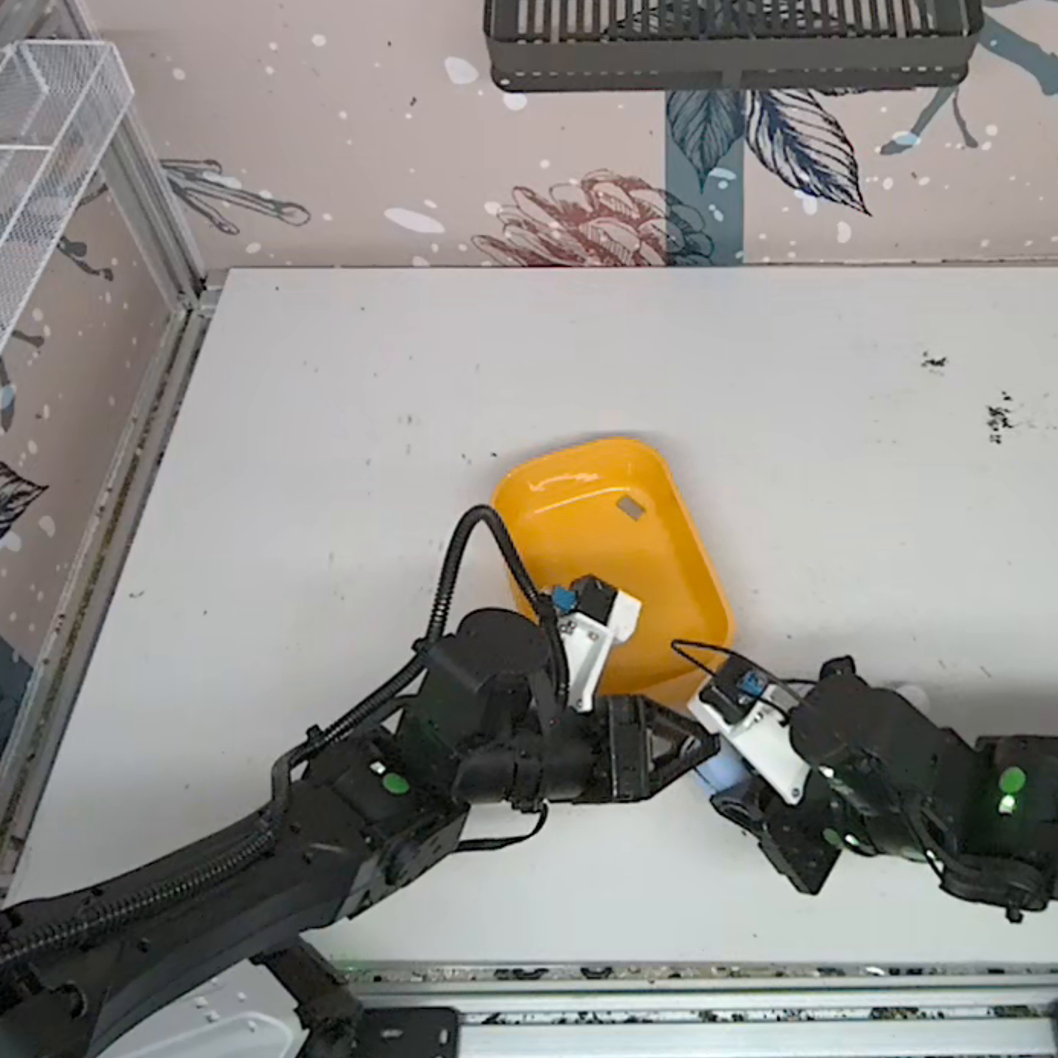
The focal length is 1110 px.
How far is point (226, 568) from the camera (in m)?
1.010
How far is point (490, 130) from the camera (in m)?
1.149
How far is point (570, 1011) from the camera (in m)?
0.780
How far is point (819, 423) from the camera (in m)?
1.107
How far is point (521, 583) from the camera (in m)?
0.769
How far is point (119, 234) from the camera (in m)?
1.173
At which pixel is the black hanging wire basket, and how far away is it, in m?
(727, 8), 1.058 m
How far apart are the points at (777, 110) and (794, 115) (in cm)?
1.9
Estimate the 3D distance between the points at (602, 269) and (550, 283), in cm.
6.1
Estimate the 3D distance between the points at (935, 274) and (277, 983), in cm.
92.2
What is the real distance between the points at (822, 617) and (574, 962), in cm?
33.9
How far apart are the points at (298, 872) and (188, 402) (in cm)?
69.3
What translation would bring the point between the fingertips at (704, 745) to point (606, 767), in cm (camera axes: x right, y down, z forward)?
-6.5, -1.5, -8.4
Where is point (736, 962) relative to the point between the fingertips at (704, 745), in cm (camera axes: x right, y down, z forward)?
2.4, 16.7, 2.5
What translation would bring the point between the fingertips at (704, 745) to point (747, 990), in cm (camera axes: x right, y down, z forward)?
3.1, 17.5, 0.4
